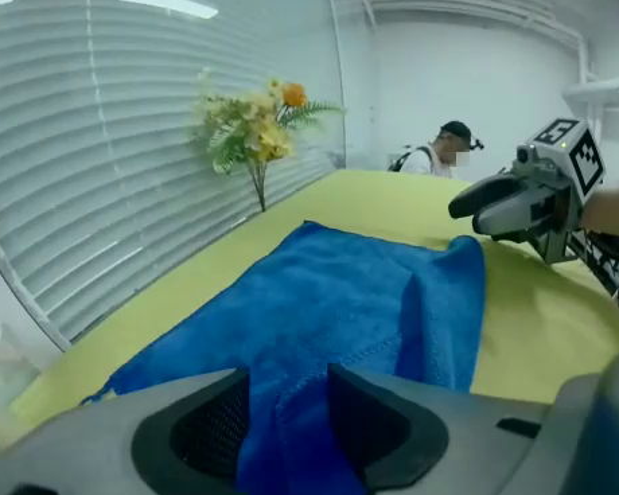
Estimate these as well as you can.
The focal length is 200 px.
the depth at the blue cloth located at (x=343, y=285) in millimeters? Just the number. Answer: 186
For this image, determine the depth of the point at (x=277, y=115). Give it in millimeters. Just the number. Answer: 288
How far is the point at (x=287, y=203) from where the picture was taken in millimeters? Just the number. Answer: 416
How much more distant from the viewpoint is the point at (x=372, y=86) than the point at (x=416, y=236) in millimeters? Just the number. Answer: 1315
